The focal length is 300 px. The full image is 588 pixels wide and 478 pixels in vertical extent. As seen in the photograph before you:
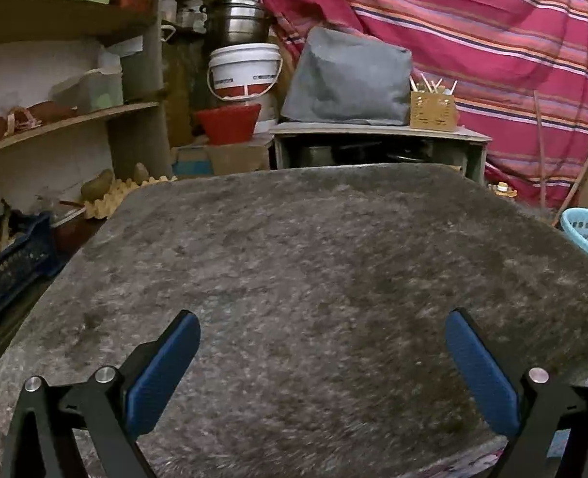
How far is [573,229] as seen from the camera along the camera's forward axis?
11.69 inches

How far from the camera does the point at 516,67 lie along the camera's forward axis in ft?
3.156

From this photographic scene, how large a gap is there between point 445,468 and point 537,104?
1668mm

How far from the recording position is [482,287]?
0.248 metres

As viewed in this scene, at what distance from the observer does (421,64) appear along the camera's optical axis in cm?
105.6

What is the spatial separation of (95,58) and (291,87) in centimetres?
75.9

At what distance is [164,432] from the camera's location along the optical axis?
0.496 feet

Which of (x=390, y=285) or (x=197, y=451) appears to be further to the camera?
(x=390, y=285)

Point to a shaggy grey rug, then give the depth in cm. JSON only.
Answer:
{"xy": [320, 289], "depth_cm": 27.8}

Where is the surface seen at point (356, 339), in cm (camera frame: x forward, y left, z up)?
(21.7, -4.7, -7.7)

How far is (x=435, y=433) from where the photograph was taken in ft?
0.448

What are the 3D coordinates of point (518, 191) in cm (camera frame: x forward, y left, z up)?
(123.6, -117.5, 24.3)

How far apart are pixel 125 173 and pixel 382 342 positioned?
3.427 feet

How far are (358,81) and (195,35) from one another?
0.753 m

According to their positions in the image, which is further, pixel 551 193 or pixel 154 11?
pixel 551 193

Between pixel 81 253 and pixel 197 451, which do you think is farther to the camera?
pixel 81 253

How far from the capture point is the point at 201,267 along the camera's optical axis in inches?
12.84

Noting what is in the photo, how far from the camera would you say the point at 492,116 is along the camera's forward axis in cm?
110.3
